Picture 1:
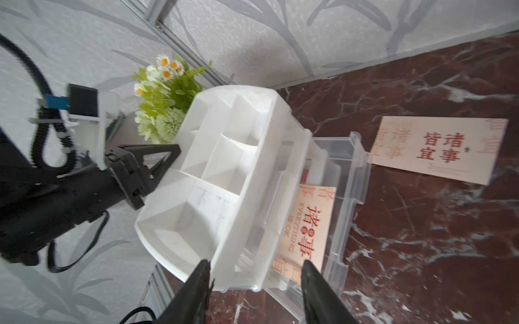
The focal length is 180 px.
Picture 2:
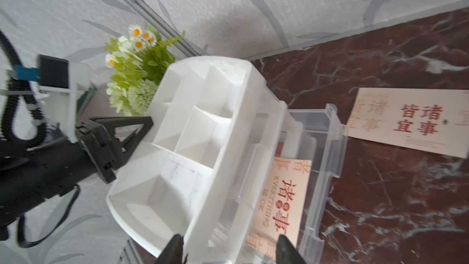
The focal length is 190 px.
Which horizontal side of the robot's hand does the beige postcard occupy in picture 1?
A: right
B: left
A
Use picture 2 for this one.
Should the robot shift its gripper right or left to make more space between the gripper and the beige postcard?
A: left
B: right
A
